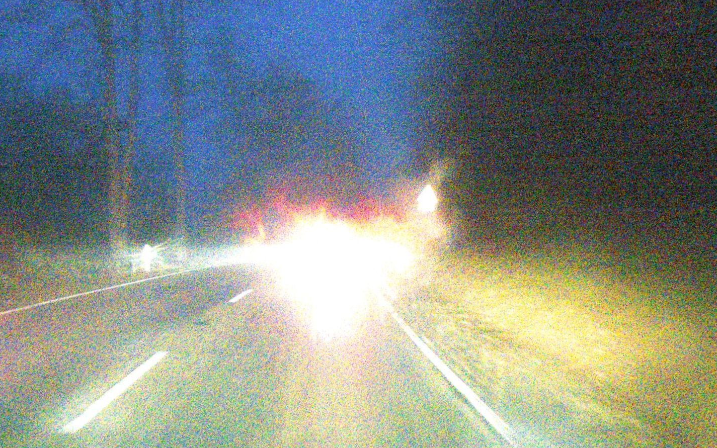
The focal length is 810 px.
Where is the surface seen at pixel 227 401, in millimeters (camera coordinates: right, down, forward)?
(-1191, 1536, 7297)

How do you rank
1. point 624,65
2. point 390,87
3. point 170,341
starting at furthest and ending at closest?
point 390,87
point 624,65
point 170,341

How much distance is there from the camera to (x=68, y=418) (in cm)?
643

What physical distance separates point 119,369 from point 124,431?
7.30ft

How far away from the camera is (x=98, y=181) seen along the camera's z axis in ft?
133

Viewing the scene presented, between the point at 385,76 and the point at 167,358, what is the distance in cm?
2640

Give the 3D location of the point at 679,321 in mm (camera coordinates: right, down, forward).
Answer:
(3225, 939, 8362)

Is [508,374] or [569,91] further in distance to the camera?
[569,91]

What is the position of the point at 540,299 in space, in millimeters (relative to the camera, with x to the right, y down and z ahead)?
(2812, 1120, 12710)

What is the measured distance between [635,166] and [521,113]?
40.7ft

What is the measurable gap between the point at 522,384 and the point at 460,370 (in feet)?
4.66

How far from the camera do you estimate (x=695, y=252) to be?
1002cm

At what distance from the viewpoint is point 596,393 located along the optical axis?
24.4ft

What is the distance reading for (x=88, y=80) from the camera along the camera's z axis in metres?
39.0

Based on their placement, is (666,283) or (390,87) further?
(390,87)

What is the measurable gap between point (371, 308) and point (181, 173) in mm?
25843

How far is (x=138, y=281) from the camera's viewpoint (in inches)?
931

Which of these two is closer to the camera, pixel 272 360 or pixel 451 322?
pixel 272 360

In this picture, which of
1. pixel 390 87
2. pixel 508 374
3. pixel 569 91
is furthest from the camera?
pixel 390 87

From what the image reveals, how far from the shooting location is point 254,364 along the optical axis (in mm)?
9415

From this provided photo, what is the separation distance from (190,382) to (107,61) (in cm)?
3555

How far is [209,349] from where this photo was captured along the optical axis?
10.3m

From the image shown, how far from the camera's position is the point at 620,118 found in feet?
57.5
